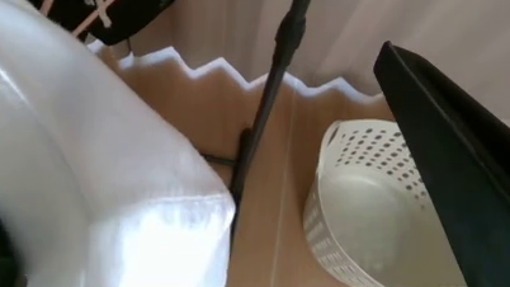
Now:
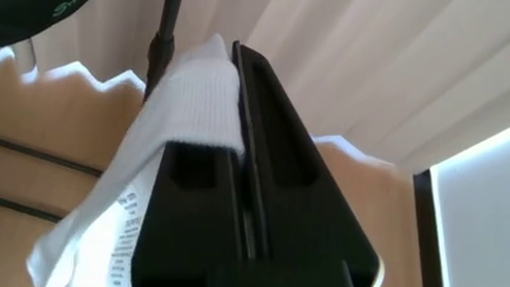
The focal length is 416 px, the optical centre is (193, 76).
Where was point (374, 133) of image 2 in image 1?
[501, 95]
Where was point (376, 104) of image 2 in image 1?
[504, 62]
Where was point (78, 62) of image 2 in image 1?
[170, 50]
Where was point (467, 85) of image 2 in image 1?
out of view
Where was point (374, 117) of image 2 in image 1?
[502, 77]
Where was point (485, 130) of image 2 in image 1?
out of view
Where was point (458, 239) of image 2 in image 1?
out of view
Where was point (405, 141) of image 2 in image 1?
out of view
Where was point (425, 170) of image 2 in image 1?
out of view
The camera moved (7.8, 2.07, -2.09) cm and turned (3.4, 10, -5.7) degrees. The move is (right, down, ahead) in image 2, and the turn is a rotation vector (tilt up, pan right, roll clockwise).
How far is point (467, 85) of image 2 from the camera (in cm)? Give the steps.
In image 1: out of view, so can't triangulate
Estimated depth ≈ 108.7 cm
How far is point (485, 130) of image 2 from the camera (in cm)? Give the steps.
In image 1: out of view, so can't triangulate
Estimated depth ≈ 120.5 cm
